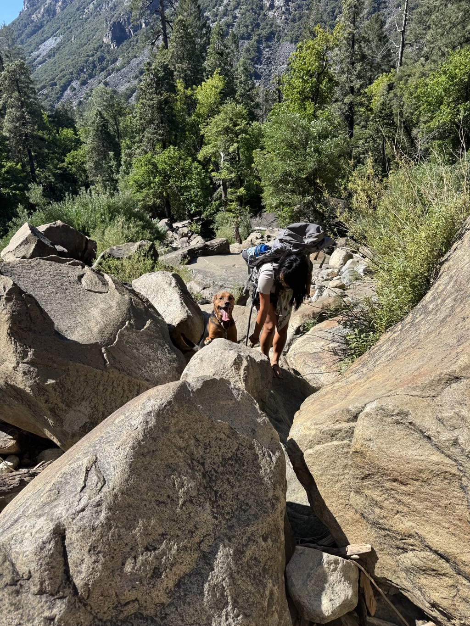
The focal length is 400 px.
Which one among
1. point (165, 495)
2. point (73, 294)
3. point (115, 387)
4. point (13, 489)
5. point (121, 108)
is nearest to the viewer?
point (165, 495)

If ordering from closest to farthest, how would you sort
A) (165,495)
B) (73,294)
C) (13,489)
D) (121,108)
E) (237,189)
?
(165,495), (13,489), (73,294), (237,189), (121,108)

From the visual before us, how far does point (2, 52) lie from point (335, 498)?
7070 cm

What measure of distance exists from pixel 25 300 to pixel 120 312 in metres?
1.01

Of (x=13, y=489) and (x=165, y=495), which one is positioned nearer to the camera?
(x=165, y=495)

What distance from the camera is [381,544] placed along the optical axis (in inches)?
87.0

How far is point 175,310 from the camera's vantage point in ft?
17.1

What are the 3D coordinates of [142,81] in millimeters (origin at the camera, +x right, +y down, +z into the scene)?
(-5776, -14361, 25047)

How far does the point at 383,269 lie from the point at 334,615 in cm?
304

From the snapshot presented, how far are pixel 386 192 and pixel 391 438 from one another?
3.71 m

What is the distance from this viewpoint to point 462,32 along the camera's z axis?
81.1 feet

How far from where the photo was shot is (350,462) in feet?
7.40

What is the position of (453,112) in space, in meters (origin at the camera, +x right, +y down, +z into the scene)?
(11.45, -10.49, 21.09)

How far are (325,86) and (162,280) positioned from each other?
77.2 feet

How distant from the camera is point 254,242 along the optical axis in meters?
20.1

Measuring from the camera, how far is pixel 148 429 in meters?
1.88

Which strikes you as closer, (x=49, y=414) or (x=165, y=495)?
(x=165, y=495)

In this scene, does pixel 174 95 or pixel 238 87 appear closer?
pixel 174 95

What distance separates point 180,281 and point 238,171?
2145 cm

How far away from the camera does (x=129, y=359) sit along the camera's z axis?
3635mm

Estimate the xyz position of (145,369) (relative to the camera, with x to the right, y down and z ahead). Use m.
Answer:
(-0.82, 0.52, 3.72)

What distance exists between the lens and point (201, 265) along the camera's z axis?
41.0 feet

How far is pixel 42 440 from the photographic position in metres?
3.56
